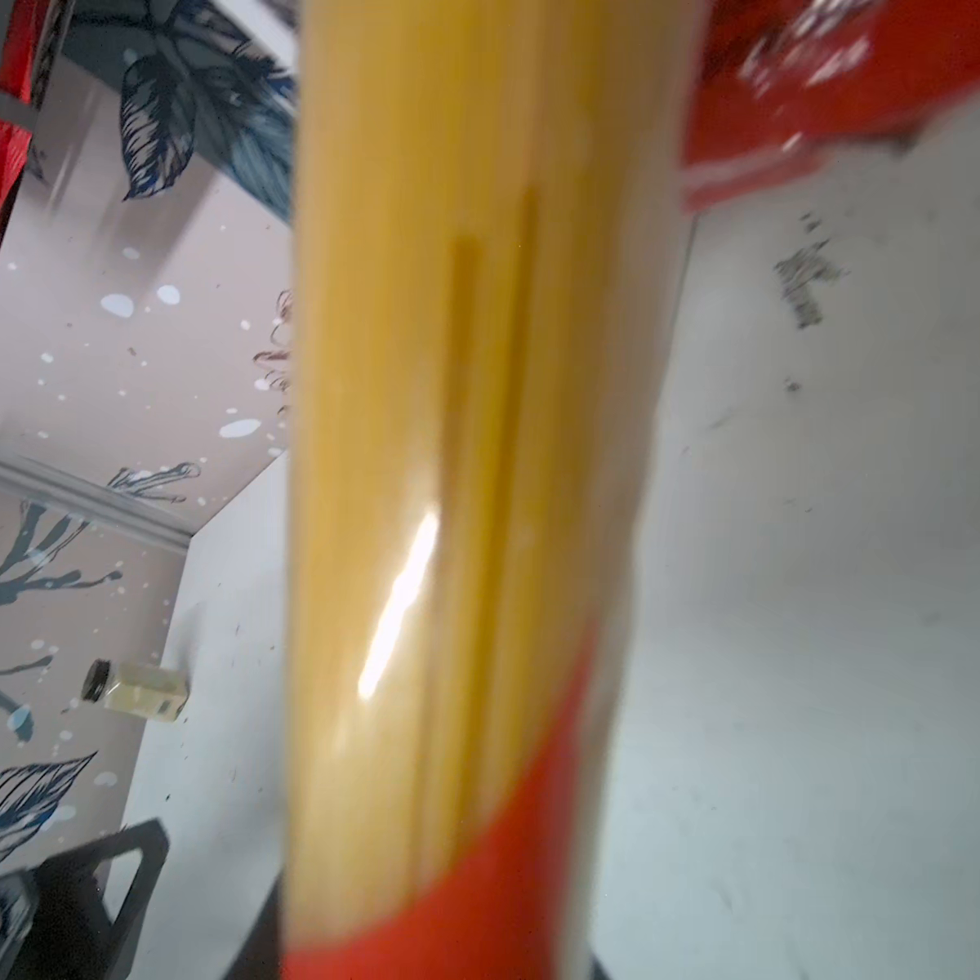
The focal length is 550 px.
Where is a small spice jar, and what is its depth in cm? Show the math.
Pixel: (136, 688)
Edges: (87, 676), (186, 700)
Apparent size = √((186 − 87)² + (700 − 676)²) = 102 px
Real size ≈ 11.0 cm
Depth = focal length × real size ÷ apparent size = 550 × 11.0 ÷ 102 = 59.3 cm
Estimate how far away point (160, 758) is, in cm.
65.4
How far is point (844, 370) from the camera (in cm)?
24.4
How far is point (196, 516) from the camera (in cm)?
90.6
